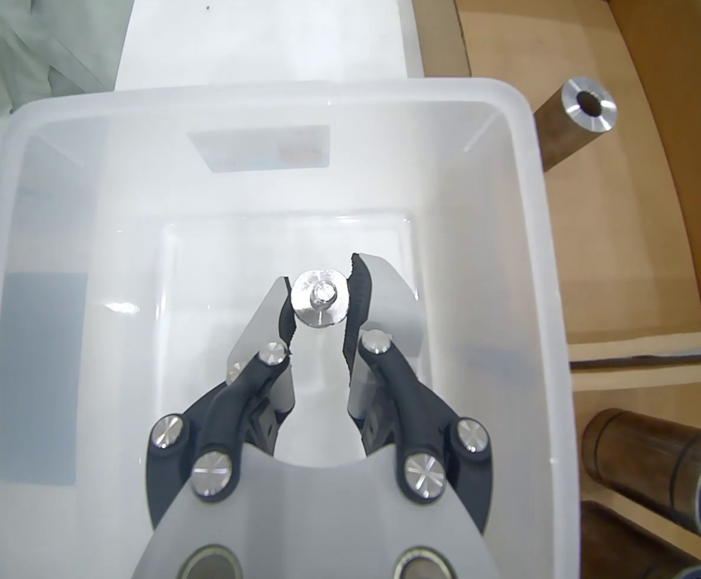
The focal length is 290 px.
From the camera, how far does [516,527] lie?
10.4 cm

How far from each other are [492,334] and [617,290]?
0.154m

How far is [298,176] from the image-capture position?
0.148 metres

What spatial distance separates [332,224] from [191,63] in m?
0.173

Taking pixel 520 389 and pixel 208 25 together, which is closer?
pixel 520 389

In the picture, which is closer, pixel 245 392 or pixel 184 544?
pixel 184 544

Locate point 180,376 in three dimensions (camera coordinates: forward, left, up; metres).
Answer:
(0.172, 0.108, -0.055)

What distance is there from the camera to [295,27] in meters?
0.211

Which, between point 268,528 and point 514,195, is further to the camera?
point 514,195

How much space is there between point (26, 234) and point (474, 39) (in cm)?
31.5

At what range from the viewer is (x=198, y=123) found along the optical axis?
10.4 centimetres

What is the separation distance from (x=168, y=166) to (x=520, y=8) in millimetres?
318

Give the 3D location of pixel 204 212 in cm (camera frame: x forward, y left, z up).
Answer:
(18.1, 9.9, 5.1)

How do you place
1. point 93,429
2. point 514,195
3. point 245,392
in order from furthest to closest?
point 93,429 > point 514,195 > point 245,392

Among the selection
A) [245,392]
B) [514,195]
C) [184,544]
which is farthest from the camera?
[514,195]

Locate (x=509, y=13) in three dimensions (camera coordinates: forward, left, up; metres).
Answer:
(0.225, -0.138, 0.236)

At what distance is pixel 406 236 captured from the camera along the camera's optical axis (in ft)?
0.633

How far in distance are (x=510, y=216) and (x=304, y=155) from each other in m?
0.091

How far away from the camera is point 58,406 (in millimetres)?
112

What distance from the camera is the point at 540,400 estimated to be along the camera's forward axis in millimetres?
92

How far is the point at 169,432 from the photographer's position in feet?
0.217

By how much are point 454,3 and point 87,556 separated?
1.235 ft

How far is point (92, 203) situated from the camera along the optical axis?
12.7cm
